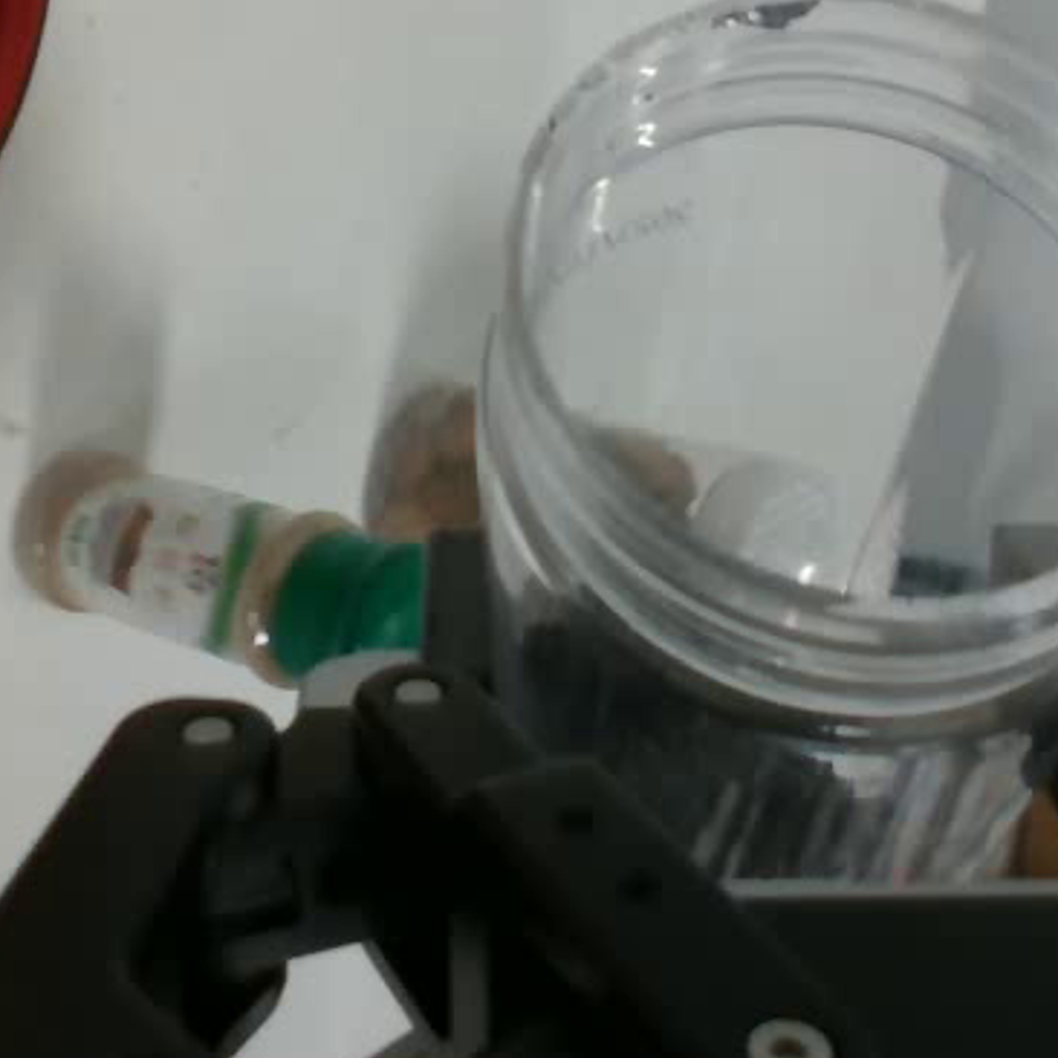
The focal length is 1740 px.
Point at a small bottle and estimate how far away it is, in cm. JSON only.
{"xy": [276, 591], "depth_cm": 35.1}
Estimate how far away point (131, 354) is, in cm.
41.4
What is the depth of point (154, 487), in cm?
38.7
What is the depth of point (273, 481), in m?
0.46
